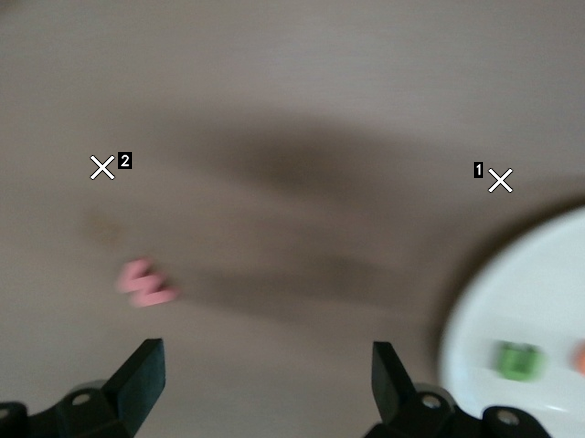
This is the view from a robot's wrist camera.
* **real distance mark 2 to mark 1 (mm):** 240
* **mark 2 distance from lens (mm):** 223
